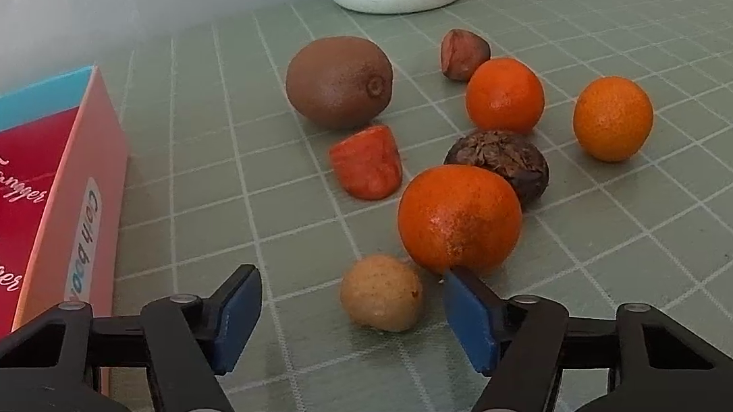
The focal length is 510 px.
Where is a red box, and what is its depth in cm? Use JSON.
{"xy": [84, 202], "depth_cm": 17.5}
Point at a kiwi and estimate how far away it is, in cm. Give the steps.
Location: (340, 82)
Edge pixels: (283, 83), (392, 83)
Size in pixels = 392 − 283 = 109 px
Actual size ≈ 5.5 cm
Distance = focal length × actual size / size in pixels = 510 × 5.5 / 109 = 25.7 cm
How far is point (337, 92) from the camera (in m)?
0.237
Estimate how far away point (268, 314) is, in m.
0.171
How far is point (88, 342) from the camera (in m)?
0.079
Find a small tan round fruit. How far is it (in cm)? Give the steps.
Location: (384, 293)
Edge pixels: (339, 288), (424, 297)
Size in pixels = √((424 − 339)² + (297 − 288)²) = 85 px
Actual size ≈ 2.7 cm
Distance = focal length × actual size / size in pixels = 510 × 2.7 / 85 = 16.2 cm
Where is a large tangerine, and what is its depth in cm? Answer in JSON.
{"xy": [459, 219], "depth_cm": 15.1}
